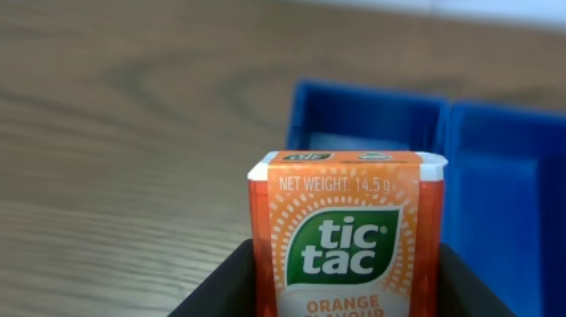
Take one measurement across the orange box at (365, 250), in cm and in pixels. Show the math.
Real size ≈ 3.3 cm
Edge pixels: (254, 250), (437, 250)
Size in pixels = 437 − 254 = 183 px
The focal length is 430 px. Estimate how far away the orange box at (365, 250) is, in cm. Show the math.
Depth = focal length × real size ÷ size in pixels = 430 × 3.3 ÷ 183 = 7.8 cm
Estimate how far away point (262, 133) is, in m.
0.34
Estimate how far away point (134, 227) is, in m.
0.31
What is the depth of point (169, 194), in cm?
32.1
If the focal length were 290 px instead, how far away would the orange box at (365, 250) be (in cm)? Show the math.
Depth = focal length × real size ÷ size in pixels = 290 × 3.3 ÷ 183 = 5.2 cm
